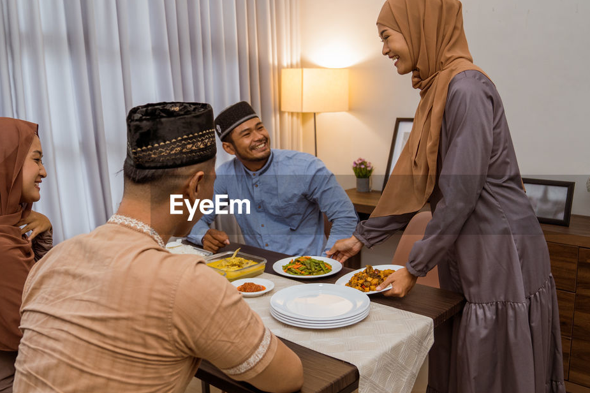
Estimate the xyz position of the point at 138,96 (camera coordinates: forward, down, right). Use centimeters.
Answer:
(321, -62, -97)

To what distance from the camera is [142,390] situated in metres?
0.93

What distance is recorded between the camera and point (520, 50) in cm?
305

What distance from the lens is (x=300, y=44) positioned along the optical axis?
13.9 ft

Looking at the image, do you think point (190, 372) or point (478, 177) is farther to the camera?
point (478, 177)

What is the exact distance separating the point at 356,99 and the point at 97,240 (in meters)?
3.16

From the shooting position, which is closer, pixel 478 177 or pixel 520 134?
pixel 478 177

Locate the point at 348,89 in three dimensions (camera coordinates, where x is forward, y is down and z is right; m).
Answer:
(3.92, -0.79, 0.40)

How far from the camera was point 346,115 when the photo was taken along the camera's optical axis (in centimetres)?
403

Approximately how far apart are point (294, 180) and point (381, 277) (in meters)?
1.06

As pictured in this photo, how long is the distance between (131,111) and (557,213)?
2.37 m

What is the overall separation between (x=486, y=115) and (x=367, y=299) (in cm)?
66

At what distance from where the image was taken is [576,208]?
294 centimetres

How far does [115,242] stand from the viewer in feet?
3.26

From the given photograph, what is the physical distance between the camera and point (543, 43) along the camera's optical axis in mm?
2955

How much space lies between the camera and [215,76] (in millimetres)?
3605

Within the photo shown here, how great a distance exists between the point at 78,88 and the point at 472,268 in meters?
2.32

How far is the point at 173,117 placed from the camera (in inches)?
42.1

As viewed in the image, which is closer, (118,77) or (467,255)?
(467,255)

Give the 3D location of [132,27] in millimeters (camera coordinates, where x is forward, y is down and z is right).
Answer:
(3145, -1028, -988)

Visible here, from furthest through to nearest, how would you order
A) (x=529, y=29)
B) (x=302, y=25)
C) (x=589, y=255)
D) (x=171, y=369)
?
(x=302, y=25) > (x=529, y=29) > (x=589, y=255) > (x=171, y=369)

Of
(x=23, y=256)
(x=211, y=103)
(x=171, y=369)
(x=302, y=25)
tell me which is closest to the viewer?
(x=171, y=369)

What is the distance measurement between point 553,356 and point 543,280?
1.07 feet
